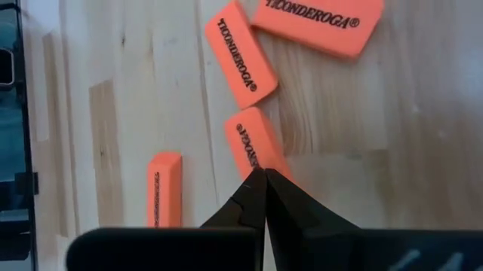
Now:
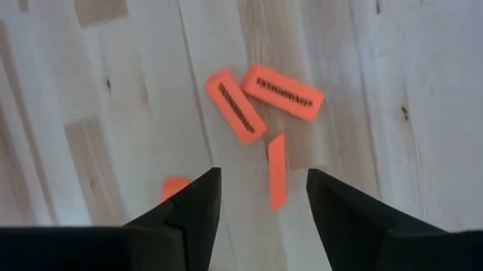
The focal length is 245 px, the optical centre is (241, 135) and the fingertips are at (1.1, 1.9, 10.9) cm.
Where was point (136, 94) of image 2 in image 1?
[144, 49]
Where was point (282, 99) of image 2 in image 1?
[305, 23]
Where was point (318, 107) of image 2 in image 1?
[372, 26]
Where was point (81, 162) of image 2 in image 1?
[96, 129]
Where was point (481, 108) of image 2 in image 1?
out of view
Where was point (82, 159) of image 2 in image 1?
[97, 126]
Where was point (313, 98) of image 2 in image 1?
[362, 11]
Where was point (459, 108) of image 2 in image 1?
out of view
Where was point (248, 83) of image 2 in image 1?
[255, 9]
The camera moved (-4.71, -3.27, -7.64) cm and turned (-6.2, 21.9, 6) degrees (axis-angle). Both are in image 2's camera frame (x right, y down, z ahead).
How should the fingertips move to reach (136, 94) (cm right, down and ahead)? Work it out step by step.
Match in image 1: (144, 49)
Lens distortion: small
With the camera's turn undone = (144, 49) rotated by (6.2, -21.9, -6) degrees = (-17, 7)
Disparity in x = -17 - 136 = -153 px
Pixels from centre = -17 - 241 = -258 px
Depth = (focal length × move right - pixels from centre × move ahead) / disparity = (245 × (-4.71) - (-258) × (-7.64)) / (-153) = (-1153.95 - 1971.12) / (-153) = -3125.07 / (-153) = 20.4 cm
Right of the camera = (x - centre x) × depth / focal length = (136 - 241) × 20.4 / 245 = -8.7 cm
Down from the camera = (y - centre y) × depth / focal length = (94 - 135) × 20.4 / 245 = -3.4 cm
From the fingertips = (right, down, depth) - fingertips = (-8.7, -3.4, 20.4) - (1.1, 1.9, 10.9) = (-9.8, -5.3, 9.5) cm
If I closed now, would that point be between the fingertips? no
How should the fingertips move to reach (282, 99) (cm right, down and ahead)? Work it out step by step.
Match in image 1: (305, 23)
Lens distortion: small
With the camera's turn undone = (305, 23) rotated by (6.2, -21.9, -6) degrees = (197, -10)
Disparity in y = -10 - 99 = -109 px
Pixels from centre = -10 - 135 = -145 px
Depth = (focal length × move down - pixels from centre × move ahead) / disparity = (245 × (-3.27) - (-145) × (-7.64)) / (-109) = (-801.15 - 1107.8) / (-109) = -1908.95 / (-109) = 17.5 cm
Right of the camera = (x - centre x) × depth / focal length = (282 - 241) × 17.5 / 245 = 2.9 cm
Down from the camera = (y - centre y) × depth / focal length = (99 - 135) × 17.5 / 245 = -2.6 cm
From the fingertips = (right, down, depth) - fingertips = (2.9, -2.6, 17.5) - (1.1, 1.9, 10.9) = (1.8, -4.5, 6.6) cm
If I closed now, would that point be between the fingertips? no
